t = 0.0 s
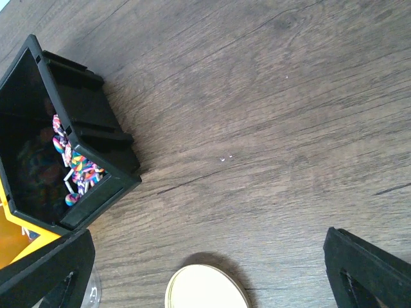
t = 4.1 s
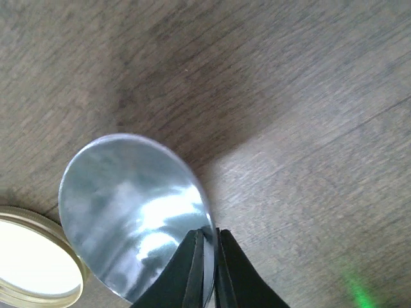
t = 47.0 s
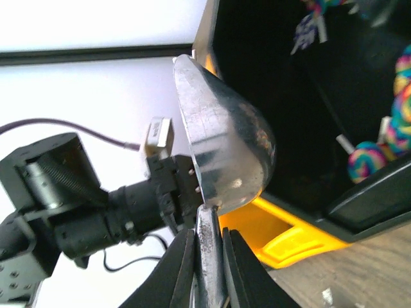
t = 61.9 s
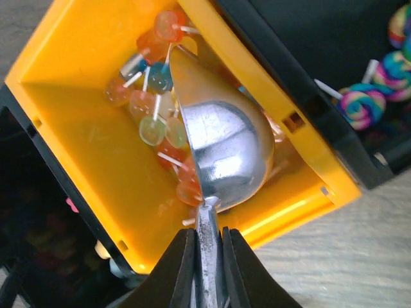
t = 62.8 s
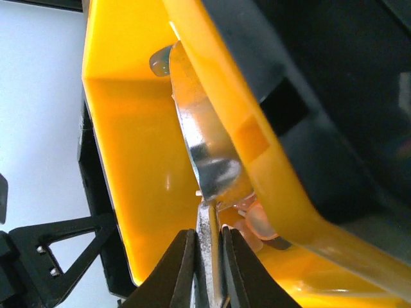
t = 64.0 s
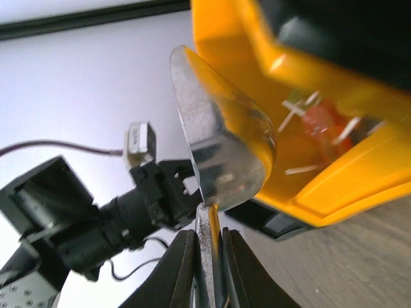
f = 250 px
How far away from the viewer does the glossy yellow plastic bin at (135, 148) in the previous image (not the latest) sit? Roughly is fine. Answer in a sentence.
The depth is 16 cm.

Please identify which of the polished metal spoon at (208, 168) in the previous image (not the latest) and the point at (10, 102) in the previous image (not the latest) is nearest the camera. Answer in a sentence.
The nearer one is the polished metal spoon at (208, 168) in the previous image (not the latest).

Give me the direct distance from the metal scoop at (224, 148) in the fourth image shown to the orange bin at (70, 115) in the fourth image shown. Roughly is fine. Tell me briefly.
About 11 cm, straight-line.

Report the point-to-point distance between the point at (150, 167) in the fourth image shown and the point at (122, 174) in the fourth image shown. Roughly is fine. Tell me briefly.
Roughly 3 cm.

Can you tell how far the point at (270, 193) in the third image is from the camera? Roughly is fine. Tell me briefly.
Estimated at 15 cm.

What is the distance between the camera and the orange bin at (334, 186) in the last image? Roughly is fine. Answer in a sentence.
That's 13 cm.

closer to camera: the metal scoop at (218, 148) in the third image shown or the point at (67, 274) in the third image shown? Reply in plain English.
Closer: the metal scoop at (218, 148) in the third image shown

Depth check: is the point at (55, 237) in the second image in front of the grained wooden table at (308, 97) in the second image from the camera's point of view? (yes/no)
no

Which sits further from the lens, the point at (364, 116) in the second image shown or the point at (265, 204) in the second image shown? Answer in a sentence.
The point at (265, 204) in the second image shown is deeper.

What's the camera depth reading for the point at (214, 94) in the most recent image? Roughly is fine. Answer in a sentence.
It's 10 cm away.

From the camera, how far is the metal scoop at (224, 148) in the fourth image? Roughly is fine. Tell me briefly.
About 10 cm from the camera.

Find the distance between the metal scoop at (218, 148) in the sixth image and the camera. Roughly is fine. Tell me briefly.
9 cm or so.

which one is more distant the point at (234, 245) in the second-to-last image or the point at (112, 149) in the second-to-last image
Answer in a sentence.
The point at (112, 149) in the second-to-last image is deeper.

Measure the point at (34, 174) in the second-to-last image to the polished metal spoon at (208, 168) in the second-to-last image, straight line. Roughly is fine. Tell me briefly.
Estimated: 56 cm.

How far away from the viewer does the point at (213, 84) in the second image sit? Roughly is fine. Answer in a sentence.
The point at (213, 84) in the second image sits about 10 cm away.

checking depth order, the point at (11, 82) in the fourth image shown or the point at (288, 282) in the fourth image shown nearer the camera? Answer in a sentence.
That's the point at (11, 82) in the fourth image shown.

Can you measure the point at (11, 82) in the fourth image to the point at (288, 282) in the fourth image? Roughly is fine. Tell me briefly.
Estimated: 23 cm.

